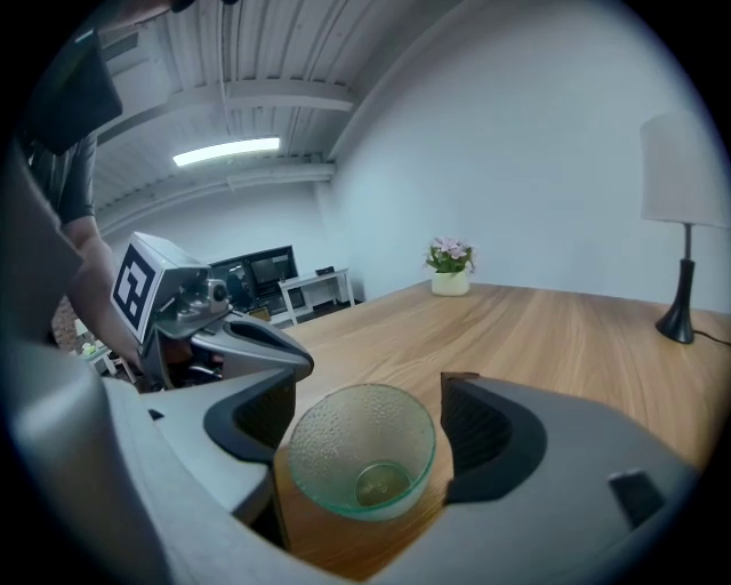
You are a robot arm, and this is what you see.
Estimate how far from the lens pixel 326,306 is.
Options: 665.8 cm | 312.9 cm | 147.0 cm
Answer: 312.9 cm
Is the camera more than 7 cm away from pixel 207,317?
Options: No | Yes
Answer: Yes
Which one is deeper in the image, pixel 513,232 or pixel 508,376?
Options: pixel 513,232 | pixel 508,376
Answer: pixel 513,232
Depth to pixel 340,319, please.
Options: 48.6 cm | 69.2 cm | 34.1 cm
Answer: 48.6 cm
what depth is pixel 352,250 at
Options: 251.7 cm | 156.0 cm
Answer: 251.7 cm
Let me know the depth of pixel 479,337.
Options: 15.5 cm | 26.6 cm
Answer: 26.6 cm
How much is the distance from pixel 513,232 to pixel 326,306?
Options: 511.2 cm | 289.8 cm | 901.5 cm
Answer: 289.8 cm
